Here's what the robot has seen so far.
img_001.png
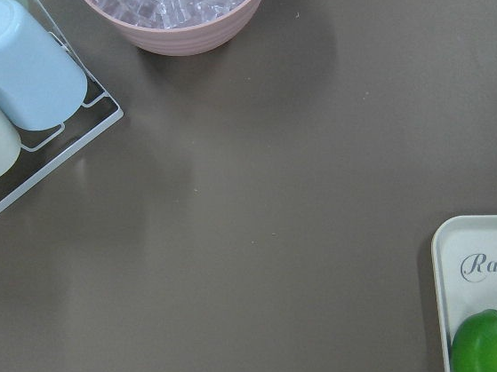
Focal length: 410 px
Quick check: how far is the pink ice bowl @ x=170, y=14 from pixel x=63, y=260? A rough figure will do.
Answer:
~260 mm
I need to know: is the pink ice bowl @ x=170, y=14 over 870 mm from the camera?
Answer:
no
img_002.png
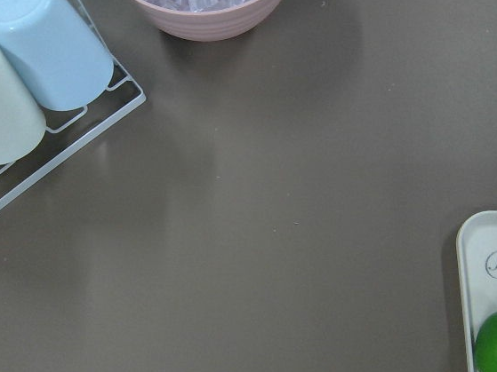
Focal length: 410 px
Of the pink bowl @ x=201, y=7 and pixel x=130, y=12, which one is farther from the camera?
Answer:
pixel x=130, y=12
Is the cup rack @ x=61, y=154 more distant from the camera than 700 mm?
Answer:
no
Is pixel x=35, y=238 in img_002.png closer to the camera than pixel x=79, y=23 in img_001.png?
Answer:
yes
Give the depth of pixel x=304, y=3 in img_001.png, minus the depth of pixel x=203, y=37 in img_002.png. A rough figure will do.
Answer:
76 mm
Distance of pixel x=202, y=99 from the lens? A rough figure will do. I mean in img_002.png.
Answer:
~442 mm
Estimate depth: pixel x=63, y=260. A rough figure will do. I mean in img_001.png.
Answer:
~399 mm
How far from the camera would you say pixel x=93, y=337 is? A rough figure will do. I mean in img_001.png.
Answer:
~379 mm
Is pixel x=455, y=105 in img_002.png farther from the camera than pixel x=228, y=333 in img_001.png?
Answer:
yes
